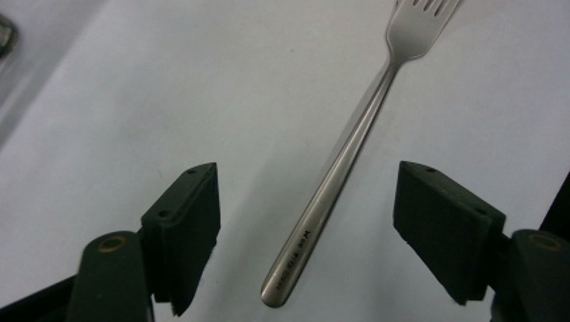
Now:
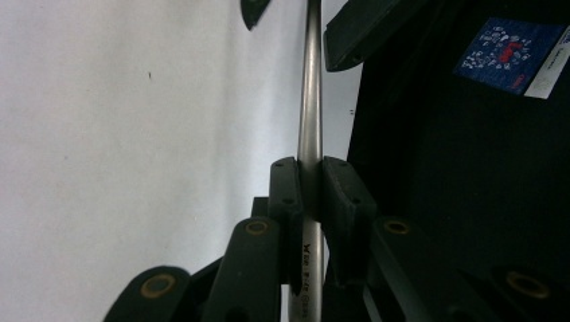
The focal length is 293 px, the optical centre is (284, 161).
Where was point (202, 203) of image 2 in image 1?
[400, 143]
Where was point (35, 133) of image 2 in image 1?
[275, 18]
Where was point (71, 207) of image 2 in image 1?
[276, 96]
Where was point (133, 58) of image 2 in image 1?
out of view
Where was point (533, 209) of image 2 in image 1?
out of view
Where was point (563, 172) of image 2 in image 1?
out of view
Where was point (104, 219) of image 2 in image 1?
[300, 120]
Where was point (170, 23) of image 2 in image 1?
out of view
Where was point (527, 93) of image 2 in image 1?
out of view
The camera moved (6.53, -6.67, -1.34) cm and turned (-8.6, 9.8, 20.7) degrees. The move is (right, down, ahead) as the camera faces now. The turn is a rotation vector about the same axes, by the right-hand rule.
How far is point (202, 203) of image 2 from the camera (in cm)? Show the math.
Match in image 1: (400, 143)
Lens distortion: small
With the camera's turn undone = (400, 143) rotated by (8.6, -9.8, -20.7) degrees = (328, 70)
Shift in y = 70 − 203 = -133 px
Pixels from centre = 70 − 161 = -91 px
Depth = (focal length × move down − pixels from centre × move ahead) / shift = (293 × (-6.67) − (-91) × (-1.34)) / (-133) = (-1954.31 − 121.94) / (-133) = -2076.25 / (-133) = 15.6 cm
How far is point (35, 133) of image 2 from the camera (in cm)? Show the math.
Match in image 1: (275, 18)
Lens distortion: small
With the camera's turn undone = (275, 18) rotated by (8.6, -9.8, -20.7) degrees = (156, -23)
Shift in y = -23 − 133 = -156 px
Pixels from centre = -23 − 161 = -184 px
Depth = (focal length × move down − pixels from centre × move ahead) / shift = (293 × (-6.67) − (-184) × (-1.34)) / (-156) = (-1954.31 − 246.56) / (-156) = -2200.87 / (-156) = 14.1 cm
